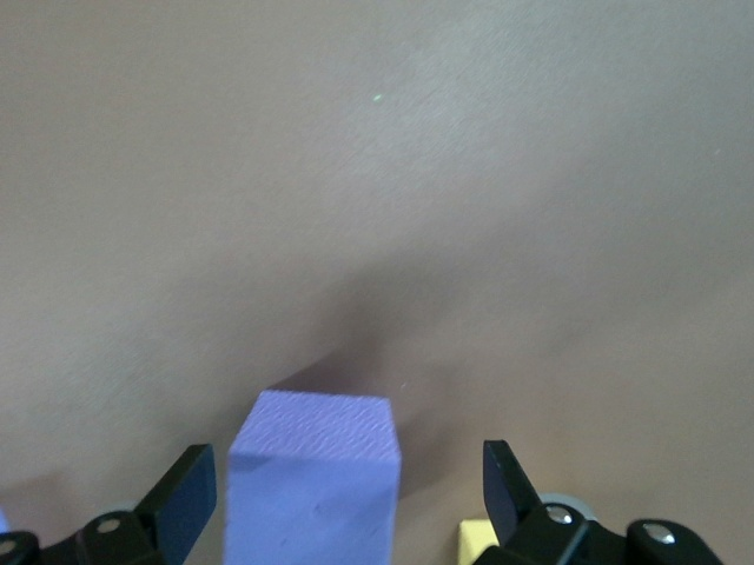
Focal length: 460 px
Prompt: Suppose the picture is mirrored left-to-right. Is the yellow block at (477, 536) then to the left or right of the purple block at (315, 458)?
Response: left

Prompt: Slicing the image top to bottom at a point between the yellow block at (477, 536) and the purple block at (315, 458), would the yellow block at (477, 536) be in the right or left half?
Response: right

